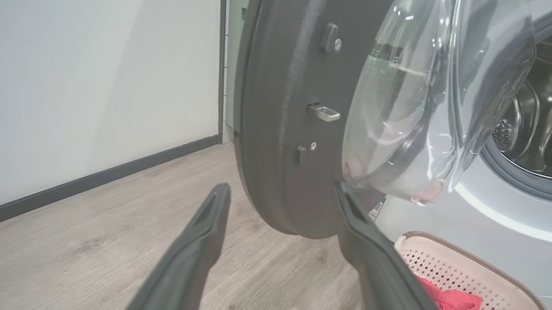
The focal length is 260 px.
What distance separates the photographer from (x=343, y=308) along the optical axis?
1.797 ft

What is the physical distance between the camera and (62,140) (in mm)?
705

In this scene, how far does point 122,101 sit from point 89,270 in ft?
1.535

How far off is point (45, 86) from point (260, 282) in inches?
27.62

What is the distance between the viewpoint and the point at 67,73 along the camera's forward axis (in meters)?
0.650

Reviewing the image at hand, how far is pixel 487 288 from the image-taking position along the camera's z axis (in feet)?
1.657

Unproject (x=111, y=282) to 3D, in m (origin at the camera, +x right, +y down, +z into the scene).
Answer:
(-0.370, 0.287, 0.556)

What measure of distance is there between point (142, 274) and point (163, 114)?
1.703 feet

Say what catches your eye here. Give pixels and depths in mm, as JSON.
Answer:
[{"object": "dark skirting board", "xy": [85, 182], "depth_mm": 794}]

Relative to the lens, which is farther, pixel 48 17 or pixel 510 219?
pixel 48 17

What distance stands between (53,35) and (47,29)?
0.015 meters

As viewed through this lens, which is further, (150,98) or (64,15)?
(150,98)

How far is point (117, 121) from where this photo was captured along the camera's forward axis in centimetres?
78.8

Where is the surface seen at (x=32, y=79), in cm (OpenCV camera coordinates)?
(-56.5, -17.7, 60.7)

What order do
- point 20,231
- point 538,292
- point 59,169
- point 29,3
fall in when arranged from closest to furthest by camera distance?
point 538,292, point 29,3, point 20,231, point 59,169

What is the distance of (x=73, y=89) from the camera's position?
0.673 m

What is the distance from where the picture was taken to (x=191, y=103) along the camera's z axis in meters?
0.951

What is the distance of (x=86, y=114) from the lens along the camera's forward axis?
720mm
